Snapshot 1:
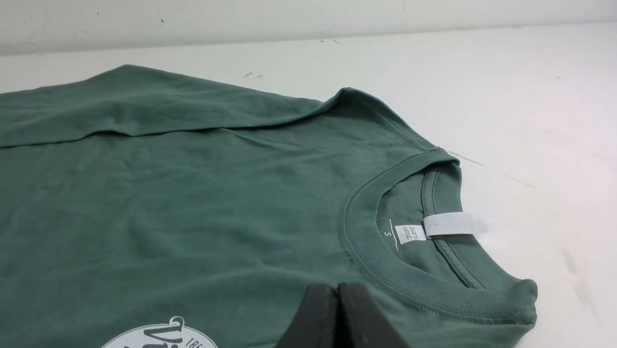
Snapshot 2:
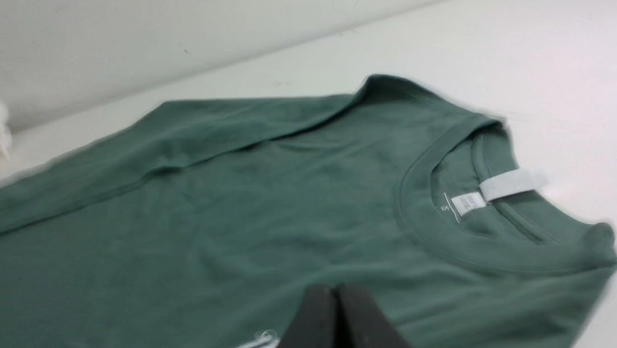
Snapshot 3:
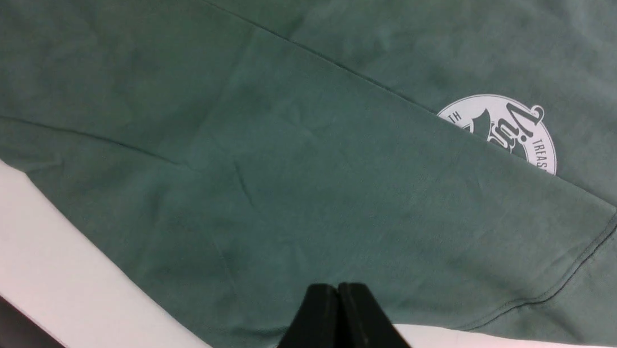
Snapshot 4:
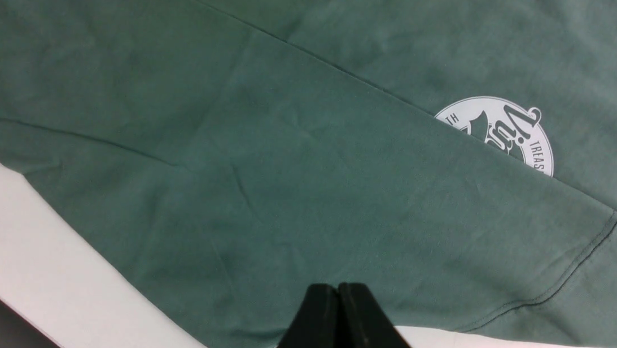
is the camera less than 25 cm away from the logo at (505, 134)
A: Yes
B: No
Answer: B
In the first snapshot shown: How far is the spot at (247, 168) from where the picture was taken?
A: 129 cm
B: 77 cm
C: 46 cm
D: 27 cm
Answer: C
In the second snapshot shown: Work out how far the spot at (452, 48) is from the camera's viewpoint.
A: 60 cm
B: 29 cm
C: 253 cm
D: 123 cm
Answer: A
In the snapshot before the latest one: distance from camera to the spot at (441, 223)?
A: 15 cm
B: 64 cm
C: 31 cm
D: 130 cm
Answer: C
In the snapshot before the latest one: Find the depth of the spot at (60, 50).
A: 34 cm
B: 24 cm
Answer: A
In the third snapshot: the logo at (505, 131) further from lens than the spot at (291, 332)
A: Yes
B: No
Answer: A
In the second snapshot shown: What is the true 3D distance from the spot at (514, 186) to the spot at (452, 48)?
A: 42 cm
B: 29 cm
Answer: B
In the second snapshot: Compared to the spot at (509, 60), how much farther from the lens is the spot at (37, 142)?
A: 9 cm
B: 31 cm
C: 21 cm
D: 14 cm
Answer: C
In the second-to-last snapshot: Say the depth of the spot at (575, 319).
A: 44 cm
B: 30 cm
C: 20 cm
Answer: B
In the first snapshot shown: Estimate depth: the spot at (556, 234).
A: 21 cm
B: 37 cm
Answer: B
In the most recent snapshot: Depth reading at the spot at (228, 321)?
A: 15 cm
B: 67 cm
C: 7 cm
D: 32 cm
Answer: D
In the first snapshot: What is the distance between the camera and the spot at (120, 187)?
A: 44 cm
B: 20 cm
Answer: A
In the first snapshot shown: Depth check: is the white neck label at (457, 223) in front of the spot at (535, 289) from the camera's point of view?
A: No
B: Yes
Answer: A
